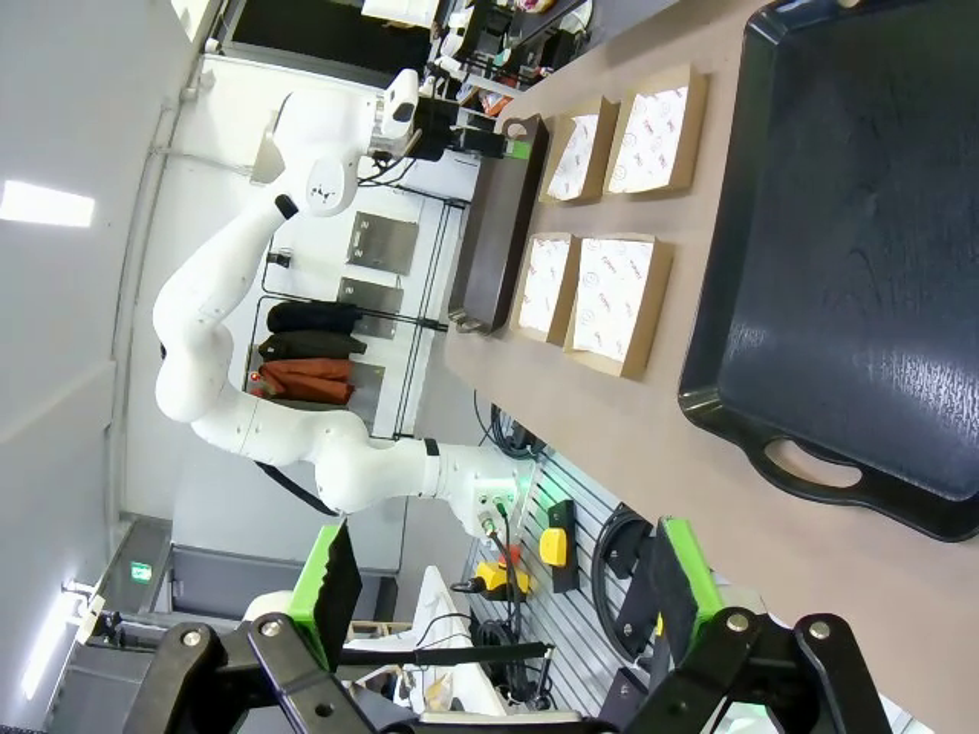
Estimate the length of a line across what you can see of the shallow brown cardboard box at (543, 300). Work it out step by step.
Real span ~ 15.2 cm
Opposite edges: (535, 340), (558, 232)
Apparent span = sqrt((558 - 535)**2 + (340 - 232)**2) = 110 px
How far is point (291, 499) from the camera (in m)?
4.186
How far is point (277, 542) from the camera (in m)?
4.215
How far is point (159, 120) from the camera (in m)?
2.959
